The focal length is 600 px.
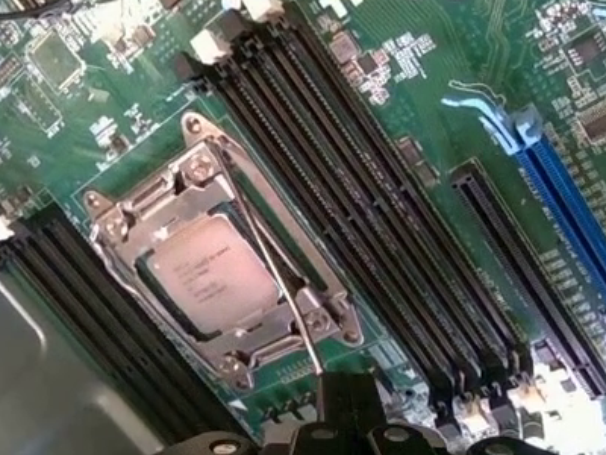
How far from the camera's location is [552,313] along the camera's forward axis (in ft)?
0.617

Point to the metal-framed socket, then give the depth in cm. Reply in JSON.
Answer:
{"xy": [128, 222], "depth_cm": 22.3}

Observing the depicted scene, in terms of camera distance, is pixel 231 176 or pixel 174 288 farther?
pixel 174 288

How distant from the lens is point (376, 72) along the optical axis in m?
0.179

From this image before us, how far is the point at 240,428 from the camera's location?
0.858ft

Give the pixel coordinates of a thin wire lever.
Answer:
[299, 320]

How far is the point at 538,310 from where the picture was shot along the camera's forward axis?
0.618 feet

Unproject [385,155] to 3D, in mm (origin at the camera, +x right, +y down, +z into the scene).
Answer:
(26, -22, 186)

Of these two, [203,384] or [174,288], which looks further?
[203,384]

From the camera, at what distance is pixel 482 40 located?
167 mm

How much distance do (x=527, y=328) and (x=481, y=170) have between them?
0.060 m

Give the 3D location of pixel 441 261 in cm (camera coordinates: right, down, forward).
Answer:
(4.6, 1.1, 19.8)

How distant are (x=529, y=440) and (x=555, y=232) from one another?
0.265 feet

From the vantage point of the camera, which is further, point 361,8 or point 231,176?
point 231,176

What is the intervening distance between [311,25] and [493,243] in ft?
0.283

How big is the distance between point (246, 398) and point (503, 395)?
0.108 meters

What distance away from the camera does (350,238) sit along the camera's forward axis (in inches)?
8.00

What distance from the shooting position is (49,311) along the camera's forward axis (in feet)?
0.868

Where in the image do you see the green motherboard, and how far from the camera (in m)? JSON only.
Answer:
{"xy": [424, 52], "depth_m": 0.173}

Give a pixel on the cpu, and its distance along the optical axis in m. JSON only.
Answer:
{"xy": [214, 275], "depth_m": 0.218}

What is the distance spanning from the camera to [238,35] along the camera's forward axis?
0.166 m
